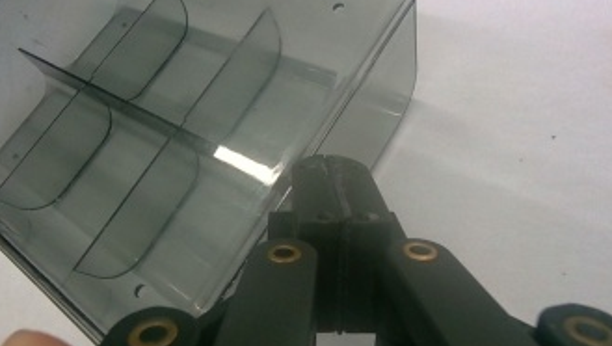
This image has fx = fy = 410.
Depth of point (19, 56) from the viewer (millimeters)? 198 millimeters, roughly.
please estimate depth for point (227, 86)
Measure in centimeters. Approximately 18.2 centimeters.
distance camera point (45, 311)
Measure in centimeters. It's 15.6 centimeters away.
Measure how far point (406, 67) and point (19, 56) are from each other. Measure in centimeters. It comes to 18.6 centimeters.
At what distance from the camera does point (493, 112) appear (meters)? Roughly 0.144 meters.
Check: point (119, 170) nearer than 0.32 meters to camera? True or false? true
